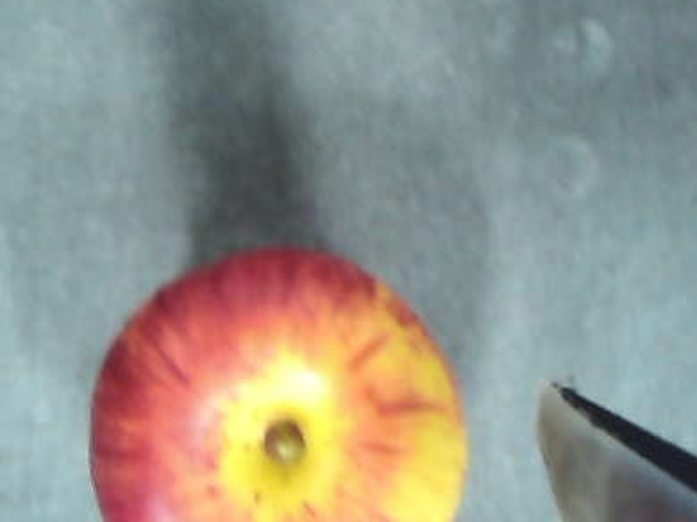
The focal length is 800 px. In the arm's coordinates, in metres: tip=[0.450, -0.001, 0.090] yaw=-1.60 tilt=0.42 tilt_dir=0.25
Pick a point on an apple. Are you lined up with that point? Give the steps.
Apple: pixel (277, 438)
Where the gripper would land: (277, 394)
Offset right in the picture ~ 0.000 m
Offset up in the picture ~ -0.008 m
Picture right, in the arm's axes = (cos(yaw), sin(yaw)) = (cos(-1.60), sin(-1.60)) = (-0.029, -1.000)
Picture up, in the arm's axes = (-sin(yaw), cos(yaw)) = (1.000, -0.029)
Move = offset right * picture right + offset up * picture up = 0.000 * (-0.029, -1.000) + (-0.008) * (1.000, -0.029) = (-0.008, 0.000) m
Goal = tip + move = (0.450, -0.001) + (-0.008, 0.000) = (0.442, -0.001) m
Length of the move = sqrt((-0.008)**2 + 0.000**2) = 0.008 m
Lined up (within 0.02 m)? 0.008 < 0.02, so yes
